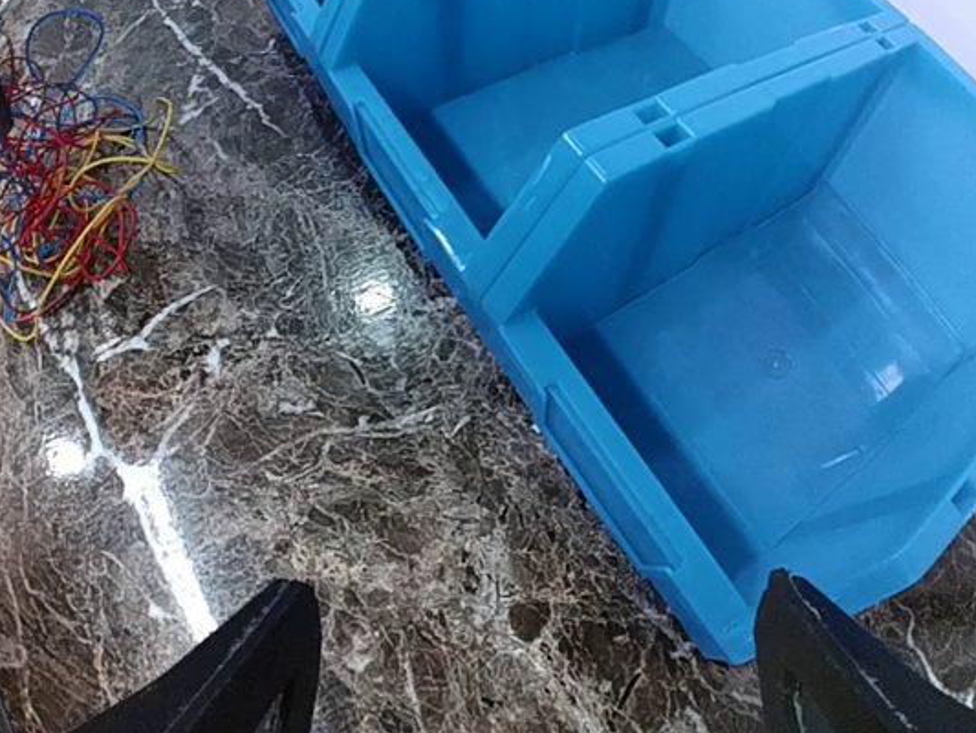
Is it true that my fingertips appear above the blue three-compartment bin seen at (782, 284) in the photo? No.
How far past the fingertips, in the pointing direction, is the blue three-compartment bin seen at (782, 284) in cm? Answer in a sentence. Along where the gripper points, the separation between its tips and the blue three-compartment bin seen at (782, 284) is 21.0 centimetres.
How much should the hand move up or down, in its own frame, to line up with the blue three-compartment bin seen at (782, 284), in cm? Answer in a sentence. In the gripper frame, the vertical correction needed to align with the blue three-compartment bin seen at (782, 284) is 3.4 centimetres down.
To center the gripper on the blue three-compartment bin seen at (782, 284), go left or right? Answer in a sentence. To reach the blue three-compartment bin seen at (782, 284), the hand has to go right.
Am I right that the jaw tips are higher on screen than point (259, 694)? Yes.
